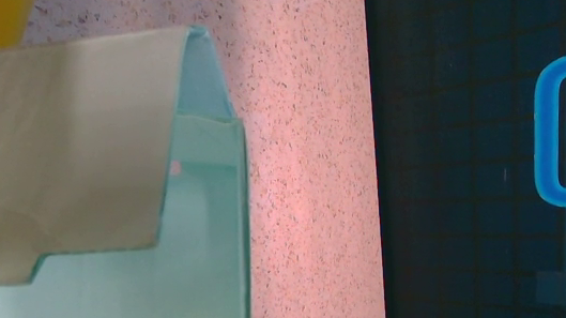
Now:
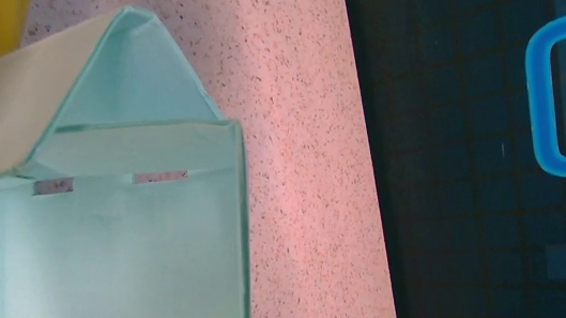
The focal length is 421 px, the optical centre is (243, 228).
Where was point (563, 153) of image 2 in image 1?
[562, 184]
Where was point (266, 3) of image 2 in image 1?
[296, 10]
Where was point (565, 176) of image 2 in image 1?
[562, 206]
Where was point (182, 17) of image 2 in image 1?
[221, 17]
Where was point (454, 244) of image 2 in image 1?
[448, 262]
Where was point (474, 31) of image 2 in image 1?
[488, 58]
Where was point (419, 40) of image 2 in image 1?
[434, 60]
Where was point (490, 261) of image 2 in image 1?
[482, 282]
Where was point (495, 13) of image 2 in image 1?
[510, 42]
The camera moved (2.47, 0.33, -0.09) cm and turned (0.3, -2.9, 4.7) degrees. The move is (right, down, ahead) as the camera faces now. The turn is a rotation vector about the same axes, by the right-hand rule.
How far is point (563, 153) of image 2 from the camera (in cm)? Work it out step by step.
Same point in image 1: (562, 184)
Lens distortion: small
Corrected for the turn = (562, 184) rotated by (-0.3, 2.9, -4.7) degrees = (592, 157)
Shift in x = 592 - 563 = 29 px
Pixels from centre = 592 - 243 = 349 px
Depth = (focal length × move right - pixels from centre × move ahead) / shift = (421 × 2.47 - 349 × (-0.09)) / 29 = (1039.87 - (-31.41)) / 29 = 1071.28 / 29 = 36.9 cm
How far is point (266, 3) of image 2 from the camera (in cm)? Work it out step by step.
Same point in image 1: (296, 10)
Lens distortion: small
Corrected for the turn = (296, 10) rotated by (-0.3, 2.9, -4.7) degrees = (300, 7)
Shift in x = 300 - 266 = 34 px
Pixels from centre = 300 - 243 = 57 px
Depth = (focal length × move right - pixels from centre × move ahead) / shift = (421 × 2.47 - 57 × (-0.09)) / 34 = (1039.87 - (-5.13)) / 34 = 1045 / 34 = 30.7 cm
